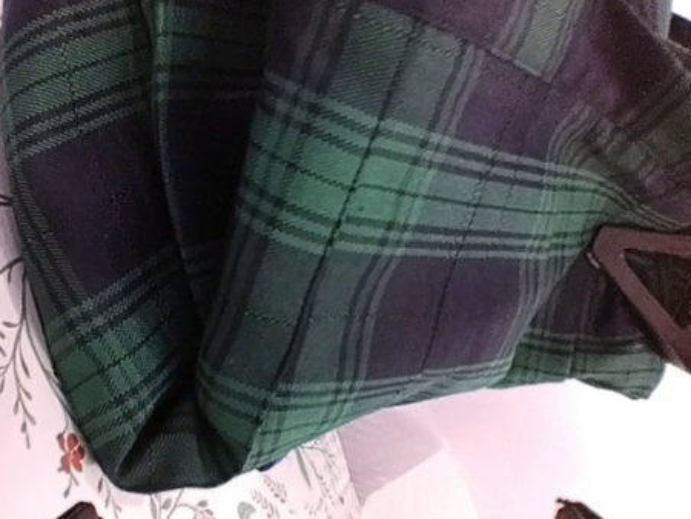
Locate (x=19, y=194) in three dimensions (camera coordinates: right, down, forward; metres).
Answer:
(-0.095, -0.020, 0.133)

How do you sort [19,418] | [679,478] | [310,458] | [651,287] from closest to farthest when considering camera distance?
[19,418], [651,287], [310,458], [679,478]

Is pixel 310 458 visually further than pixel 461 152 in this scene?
Yes

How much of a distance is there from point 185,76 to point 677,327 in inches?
8.15

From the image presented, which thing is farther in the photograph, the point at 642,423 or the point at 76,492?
the point at 642,423

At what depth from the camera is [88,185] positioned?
5.26 inches

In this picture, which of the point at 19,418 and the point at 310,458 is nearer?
the point at 19,418

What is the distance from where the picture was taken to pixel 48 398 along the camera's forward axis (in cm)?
13.3

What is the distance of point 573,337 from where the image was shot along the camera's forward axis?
21.8cm

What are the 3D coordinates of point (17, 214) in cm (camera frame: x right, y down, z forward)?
(-10.0, -1.4, 13.8)

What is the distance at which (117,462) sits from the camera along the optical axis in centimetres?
14.2

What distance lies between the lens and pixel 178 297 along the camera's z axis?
15.5cm

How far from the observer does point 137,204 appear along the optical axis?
5.58 inches

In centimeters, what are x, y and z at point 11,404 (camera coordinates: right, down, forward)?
(-8.9, 3.9, 11.7)

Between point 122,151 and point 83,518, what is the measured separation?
9.8 cm

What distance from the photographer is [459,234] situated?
0.156 m

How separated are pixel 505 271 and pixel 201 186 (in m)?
0.105

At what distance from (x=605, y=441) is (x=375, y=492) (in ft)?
0.902

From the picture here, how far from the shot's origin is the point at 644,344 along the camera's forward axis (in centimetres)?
21.0

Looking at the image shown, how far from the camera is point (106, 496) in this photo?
141 mm

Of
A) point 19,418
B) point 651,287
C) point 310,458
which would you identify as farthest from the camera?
point 310,458

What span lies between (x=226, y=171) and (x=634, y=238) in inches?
6.36

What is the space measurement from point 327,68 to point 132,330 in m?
0.090
